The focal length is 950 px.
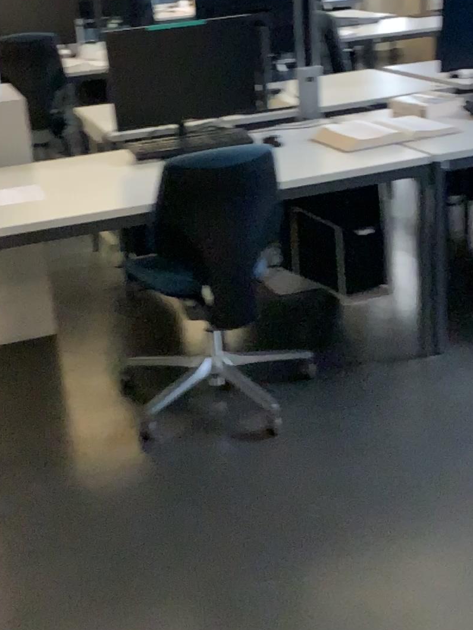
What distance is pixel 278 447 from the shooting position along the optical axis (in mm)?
2908

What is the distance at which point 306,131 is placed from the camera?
3529 millimetres

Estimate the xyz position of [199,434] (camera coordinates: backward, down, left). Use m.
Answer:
(-3.00, 0.37, 0.12)

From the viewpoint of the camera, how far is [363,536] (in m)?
2.48

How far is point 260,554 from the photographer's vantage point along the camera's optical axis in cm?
243

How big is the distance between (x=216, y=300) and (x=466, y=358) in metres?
0.98

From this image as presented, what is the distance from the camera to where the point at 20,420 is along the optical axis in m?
3.17

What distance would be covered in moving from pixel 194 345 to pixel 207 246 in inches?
14.2

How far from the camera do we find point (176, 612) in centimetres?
226

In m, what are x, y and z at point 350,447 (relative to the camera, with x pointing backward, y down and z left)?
(-2.88, 0.39, -0.33)

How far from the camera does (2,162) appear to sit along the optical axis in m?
3.48

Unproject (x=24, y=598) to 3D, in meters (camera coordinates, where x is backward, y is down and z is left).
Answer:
(-2.33, 0.67, 0.50)

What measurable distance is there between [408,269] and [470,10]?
3.95 ft

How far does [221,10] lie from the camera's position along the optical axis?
157 inches

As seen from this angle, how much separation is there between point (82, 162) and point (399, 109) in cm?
132

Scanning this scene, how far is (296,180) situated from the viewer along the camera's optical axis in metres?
3.06

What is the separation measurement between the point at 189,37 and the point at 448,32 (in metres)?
1.14
